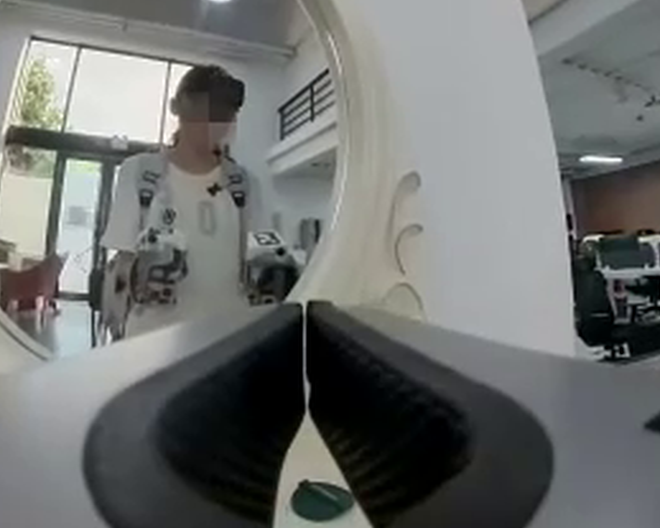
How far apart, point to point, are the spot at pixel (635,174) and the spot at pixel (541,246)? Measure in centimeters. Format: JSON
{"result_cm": 596}

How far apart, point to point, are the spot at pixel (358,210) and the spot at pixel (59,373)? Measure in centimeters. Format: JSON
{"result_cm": 37}

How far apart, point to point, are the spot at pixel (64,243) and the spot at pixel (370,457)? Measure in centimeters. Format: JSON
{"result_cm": 36}

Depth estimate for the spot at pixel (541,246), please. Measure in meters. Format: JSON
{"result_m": 0.62}

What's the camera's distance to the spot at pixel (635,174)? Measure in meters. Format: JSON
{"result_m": 4.84}

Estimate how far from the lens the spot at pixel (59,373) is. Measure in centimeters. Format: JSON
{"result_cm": 7}

